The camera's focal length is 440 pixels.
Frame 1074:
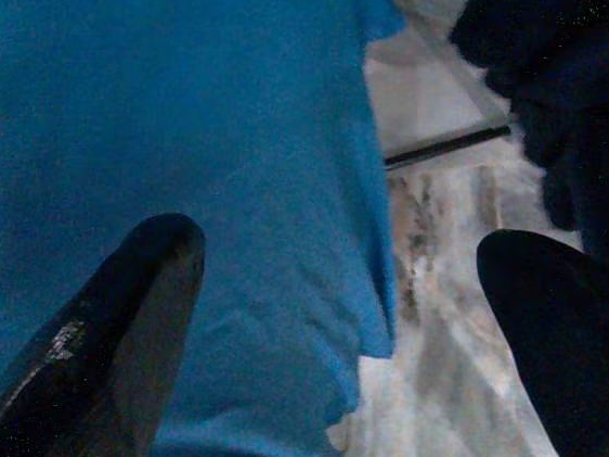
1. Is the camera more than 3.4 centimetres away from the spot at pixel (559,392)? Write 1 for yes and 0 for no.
1
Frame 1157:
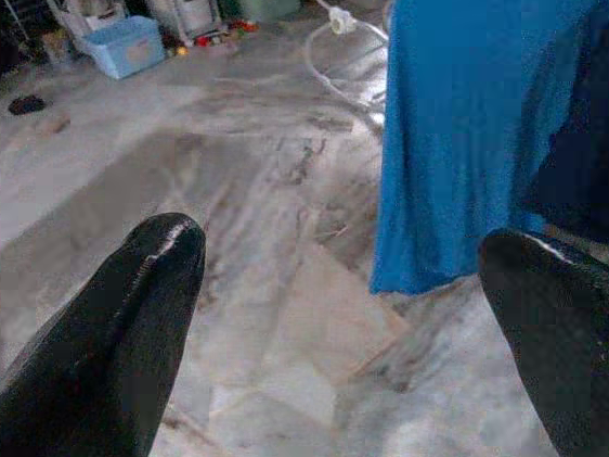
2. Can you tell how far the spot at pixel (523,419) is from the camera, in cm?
77.1
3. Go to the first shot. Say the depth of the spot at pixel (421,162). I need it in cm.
89.3
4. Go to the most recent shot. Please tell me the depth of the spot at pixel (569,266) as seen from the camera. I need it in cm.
7.5
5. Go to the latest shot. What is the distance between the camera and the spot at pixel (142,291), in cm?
7.0
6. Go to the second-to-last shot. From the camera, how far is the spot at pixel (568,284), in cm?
7.1
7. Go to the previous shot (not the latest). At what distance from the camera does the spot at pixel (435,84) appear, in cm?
98.0
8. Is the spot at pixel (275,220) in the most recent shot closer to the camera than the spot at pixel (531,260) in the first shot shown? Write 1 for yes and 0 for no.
0
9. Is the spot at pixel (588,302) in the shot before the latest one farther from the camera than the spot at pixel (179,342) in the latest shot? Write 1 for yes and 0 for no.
0
